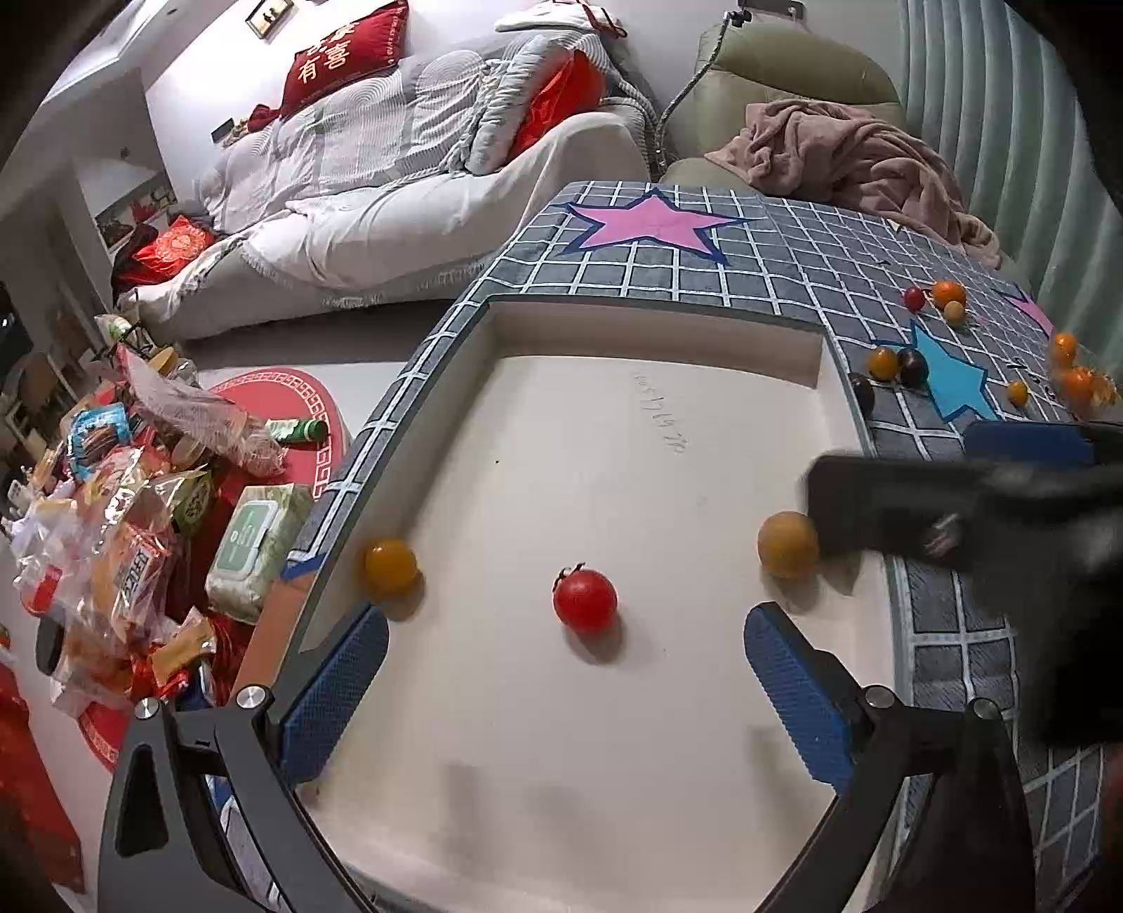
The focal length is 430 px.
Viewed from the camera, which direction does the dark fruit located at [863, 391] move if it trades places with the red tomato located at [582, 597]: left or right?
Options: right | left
left
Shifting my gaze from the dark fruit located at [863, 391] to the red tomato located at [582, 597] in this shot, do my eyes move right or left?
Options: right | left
left
